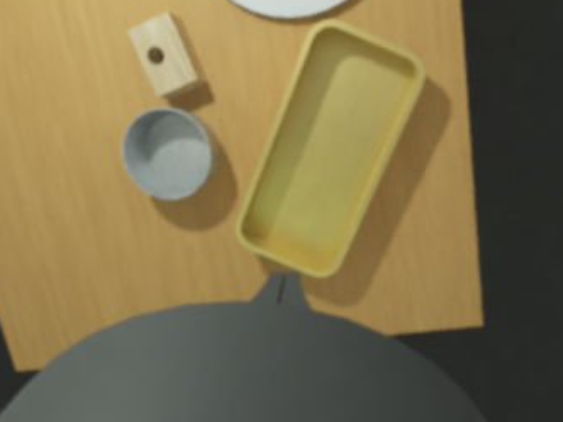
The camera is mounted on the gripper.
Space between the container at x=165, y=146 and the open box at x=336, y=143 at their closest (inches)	2 in
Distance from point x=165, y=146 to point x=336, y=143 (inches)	8 in
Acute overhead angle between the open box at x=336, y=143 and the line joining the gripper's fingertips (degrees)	68 deg
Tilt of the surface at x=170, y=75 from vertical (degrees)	90 deg
